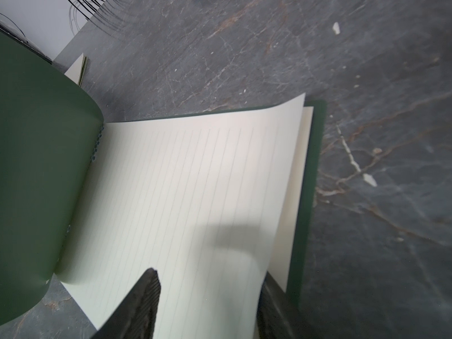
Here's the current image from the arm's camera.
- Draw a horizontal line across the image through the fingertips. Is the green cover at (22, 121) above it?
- yes
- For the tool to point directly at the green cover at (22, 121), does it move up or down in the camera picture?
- up
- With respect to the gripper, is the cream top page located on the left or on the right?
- left
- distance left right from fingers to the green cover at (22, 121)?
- left: 15.0 centimetres
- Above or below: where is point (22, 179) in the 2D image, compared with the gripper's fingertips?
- above
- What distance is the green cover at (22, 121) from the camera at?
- 15.4 centimetres
